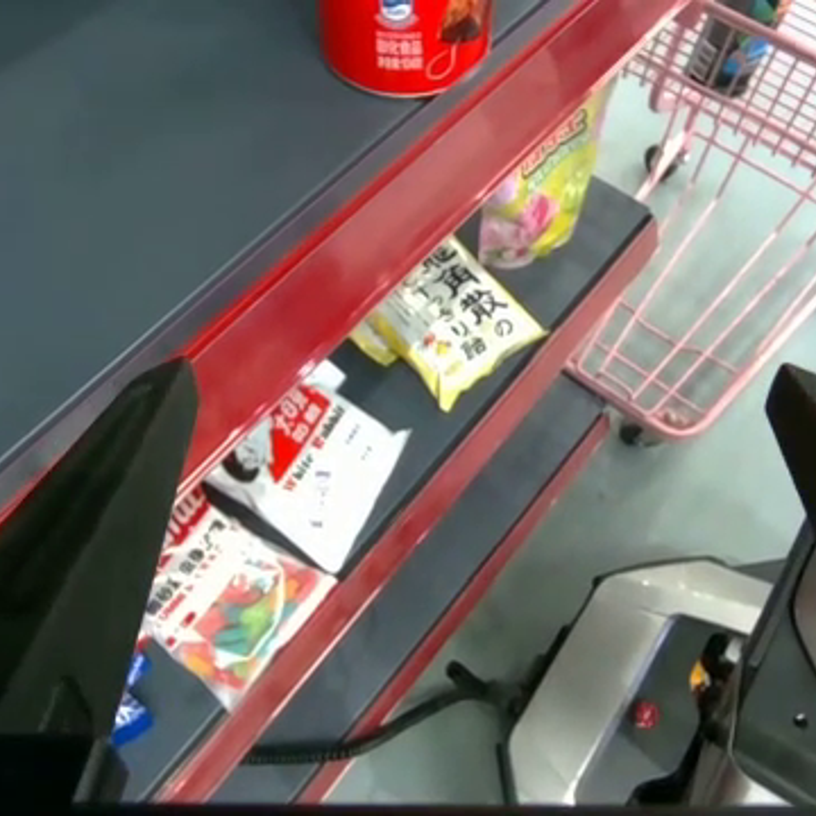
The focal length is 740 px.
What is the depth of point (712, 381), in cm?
125.4
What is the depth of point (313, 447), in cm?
62.5
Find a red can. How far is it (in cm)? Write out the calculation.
Pixel: (404, 46)
Opposite edges: (325, 48), (488, 48)
Span in the image = 488 - 325 = 163 px
Physical span ≈ 5.9 cm
Distance from the camera = focal length · physical span / span in the image = 740 · 5.9 / 163 = 26.8 cm
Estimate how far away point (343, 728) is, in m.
0.948
